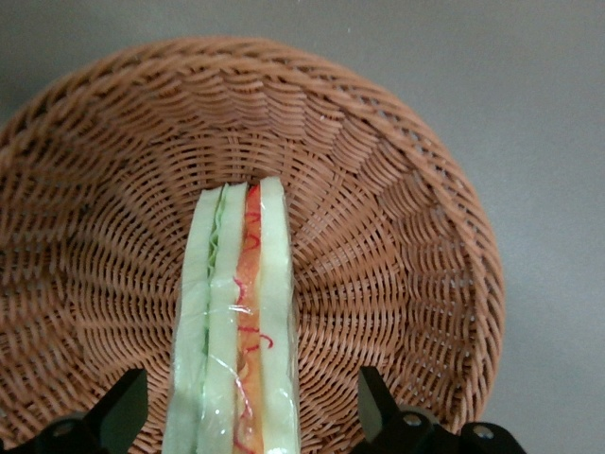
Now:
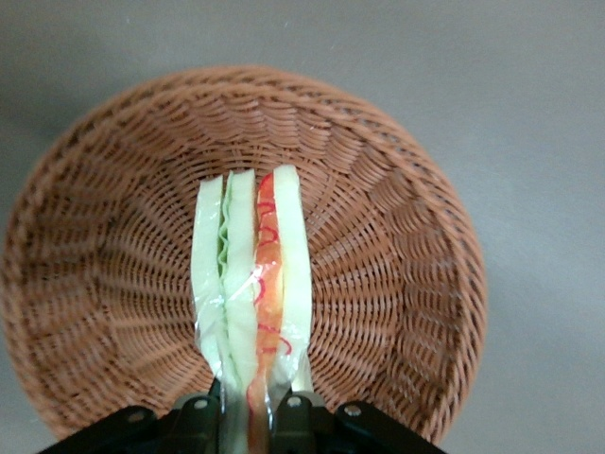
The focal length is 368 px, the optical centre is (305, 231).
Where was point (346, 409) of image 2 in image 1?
on the gripper
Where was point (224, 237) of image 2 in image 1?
[214, 243]
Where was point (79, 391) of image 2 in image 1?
[35, 399]
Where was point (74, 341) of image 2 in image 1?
[32, 342]
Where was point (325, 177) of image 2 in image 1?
[331, 175]
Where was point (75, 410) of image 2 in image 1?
[27, 422]
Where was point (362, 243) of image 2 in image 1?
[367, 251]
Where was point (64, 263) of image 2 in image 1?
[25, 252]
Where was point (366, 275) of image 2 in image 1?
[368, 287]
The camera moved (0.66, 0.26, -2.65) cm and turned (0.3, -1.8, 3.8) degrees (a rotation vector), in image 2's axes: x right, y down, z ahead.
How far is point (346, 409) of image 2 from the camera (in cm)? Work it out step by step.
In image 1: it moves with the camera, so can't triangulate
Depth by eye ~ 11.0 cm
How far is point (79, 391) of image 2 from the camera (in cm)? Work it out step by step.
In image 1: (35, 399)
Lens distortion: small
Corrected for the turn = (35, 399) rotated by (-0.3, 1.8, -3.8) degrees = (63, 414)
Disparity in y = 414 - 391 = 23 px
Pixels from centre = 414 - 231 = 183 px
Depth = (focal length * move down - pixels from centre * move ahead) / disparity = (368 * 0.26 - 183 * (-2.65)) / 23 = (95.68 - (-484.95)) / 23 = 580.63 / 23 = 25.2 cm
